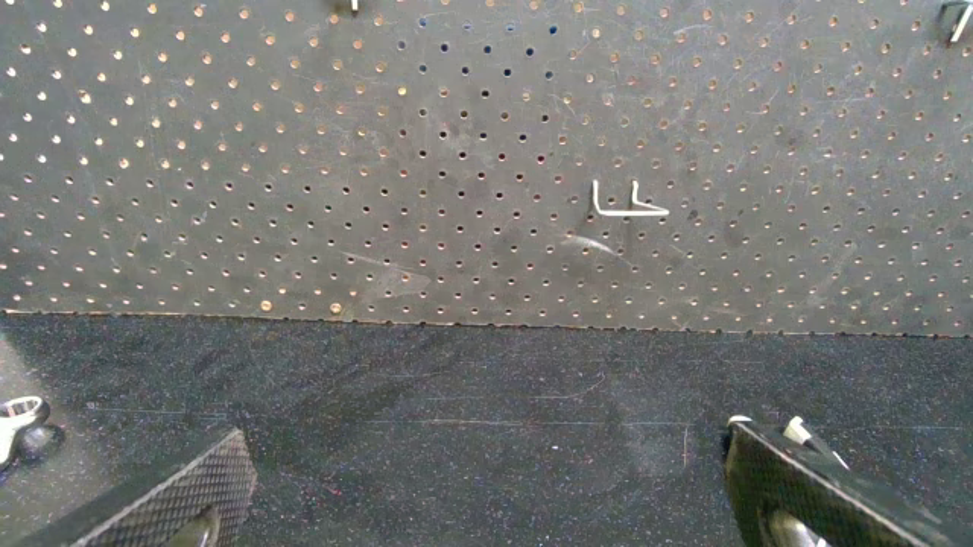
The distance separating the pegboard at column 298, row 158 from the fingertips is 28.1 cm.
